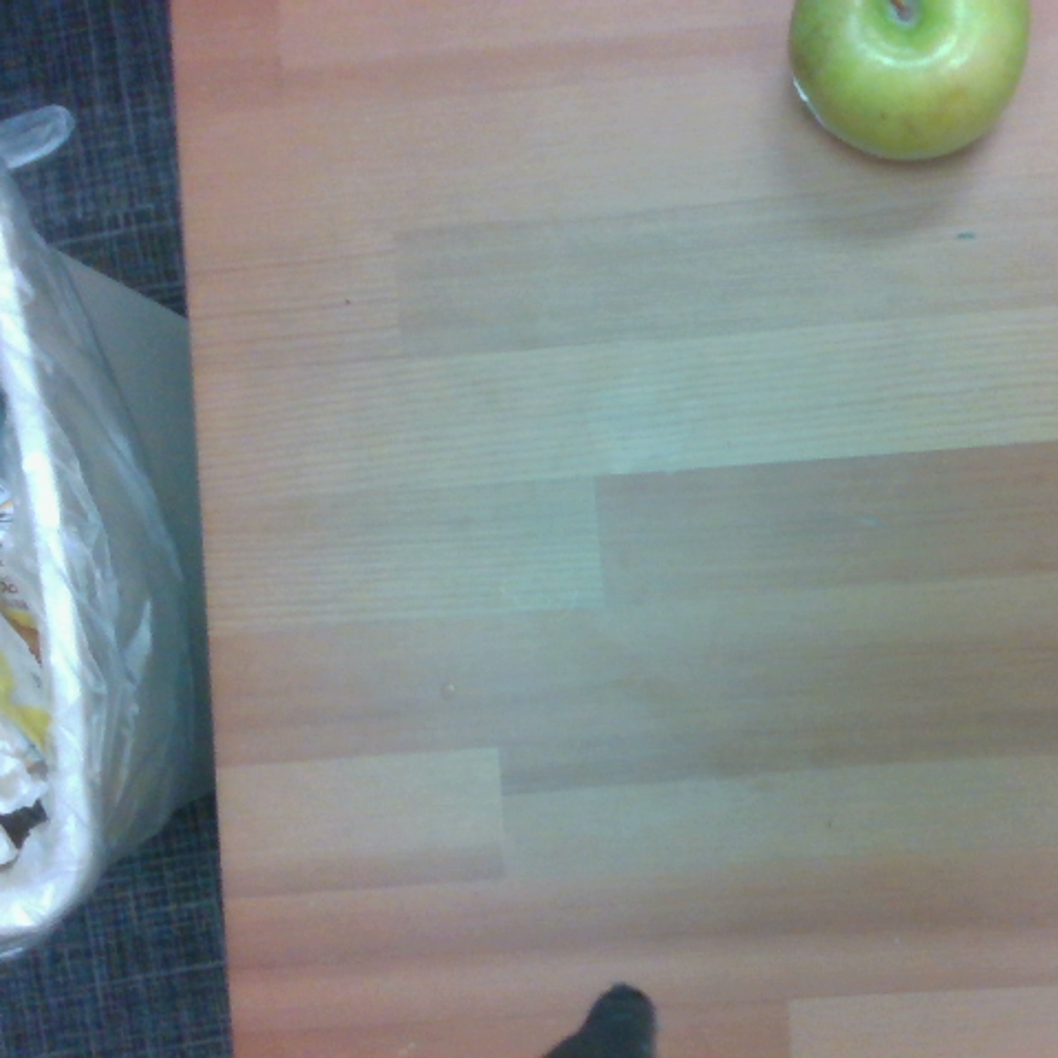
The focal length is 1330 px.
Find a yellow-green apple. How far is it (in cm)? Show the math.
Position in the image: (909, 73)
Endpoints: (794, 80), (1019, 80)
Size in pixels = 1019 - 794 = 225 px
Actual size ≈ 6.8 cm
Distance = focal length × actual size / size in pixels = 1330 × 6.8 / 225 = 40.2 cm
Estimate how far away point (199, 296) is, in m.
0.44
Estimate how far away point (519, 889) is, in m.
0.43
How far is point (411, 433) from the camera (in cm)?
43.6
